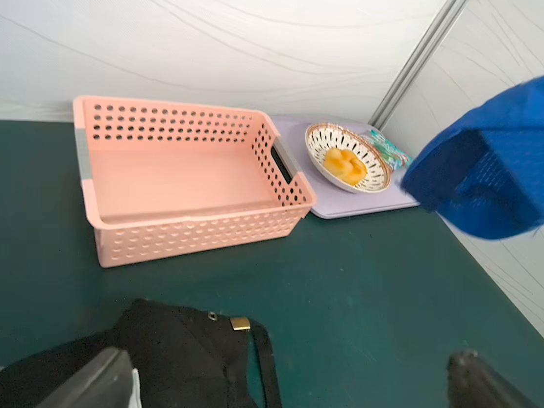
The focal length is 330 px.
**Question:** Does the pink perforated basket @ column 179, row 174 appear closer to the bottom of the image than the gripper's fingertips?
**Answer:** no

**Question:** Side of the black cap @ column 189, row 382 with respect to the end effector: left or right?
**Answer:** left

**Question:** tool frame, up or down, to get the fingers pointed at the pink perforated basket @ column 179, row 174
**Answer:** down

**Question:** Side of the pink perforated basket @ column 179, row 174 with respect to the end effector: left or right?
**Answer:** left

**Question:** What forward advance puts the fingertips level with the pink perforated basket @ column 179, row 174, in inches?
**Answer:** 15.4 inches

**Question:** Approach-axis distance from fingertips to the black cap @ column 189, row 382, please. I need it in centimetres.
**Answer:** 10.5 centimetres

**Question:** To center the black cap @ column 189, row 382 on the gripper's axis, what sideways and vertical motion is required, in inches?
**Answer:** 3.1 inches to the left and 6.4 inches down

